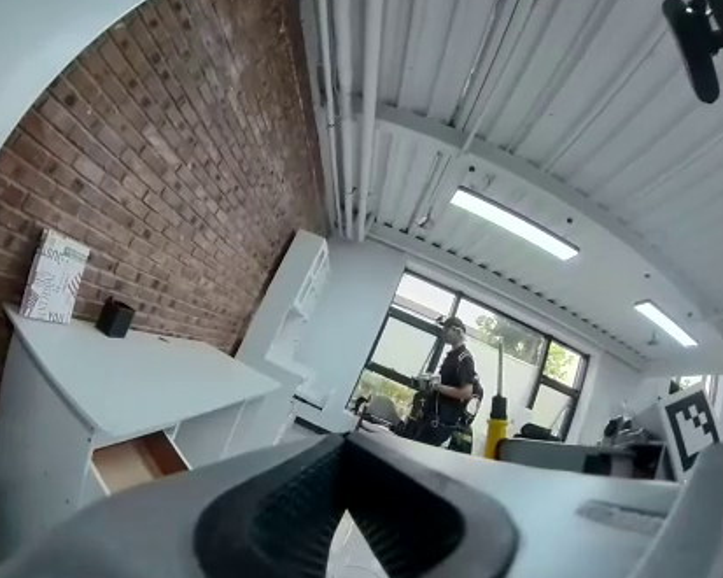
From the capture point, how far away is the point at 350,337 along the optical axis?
334.2cm

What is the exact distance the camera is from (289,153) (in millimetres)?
1704

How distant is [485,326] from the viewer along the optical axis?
383.8 cm

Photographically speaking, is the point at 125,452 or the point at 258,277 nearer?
the point at 125,452

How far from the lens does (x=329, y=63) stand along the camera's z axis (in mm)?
1303

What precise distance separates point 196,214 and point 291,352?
2.009 metres

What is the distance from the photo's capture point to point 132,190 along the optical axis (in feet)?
2.363

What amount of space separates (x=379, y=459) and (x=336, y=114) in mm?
2149

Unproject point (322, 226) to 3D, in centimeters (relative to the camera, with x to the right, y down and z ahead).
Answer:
(-46.6, -77.0, 318.5)

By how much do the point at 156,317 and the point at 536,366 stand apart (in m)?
4.788

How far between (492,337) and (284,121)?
12.600 feet

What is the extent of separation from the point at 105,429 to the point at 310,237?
6.936 feet

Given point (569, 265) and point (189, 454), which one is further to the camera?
point (569, 265)

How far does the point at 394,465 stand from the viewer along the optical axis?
0.234 feet

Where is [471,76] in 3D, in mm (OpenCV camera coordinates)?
(734, -1382, 1417)

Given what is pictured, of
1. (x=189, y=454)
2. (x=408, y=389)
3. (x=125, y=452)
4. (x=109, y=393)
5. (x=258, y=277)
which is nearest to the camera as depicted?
(x=109, y=393)

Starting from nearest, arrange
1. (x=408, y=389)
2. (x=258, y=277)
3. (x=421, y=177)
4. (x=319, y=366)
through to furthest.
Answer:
1. (x=258, y=277)
2. (x=421, y=177)
3. (x=319, y=366)
4. (x=408, y=389)

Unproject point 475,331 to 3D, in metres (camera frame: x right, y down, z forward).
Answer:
(1.718, 0.630, 3.812)

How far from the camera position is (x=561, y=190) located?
1.760 metres

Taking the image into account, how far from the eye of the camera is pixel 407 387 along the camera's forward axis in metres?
3.540

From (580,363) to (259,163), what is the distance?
5.388 m

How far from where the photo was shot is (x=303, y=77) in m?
1.424

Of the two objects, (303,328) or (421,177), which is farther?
(303,328)
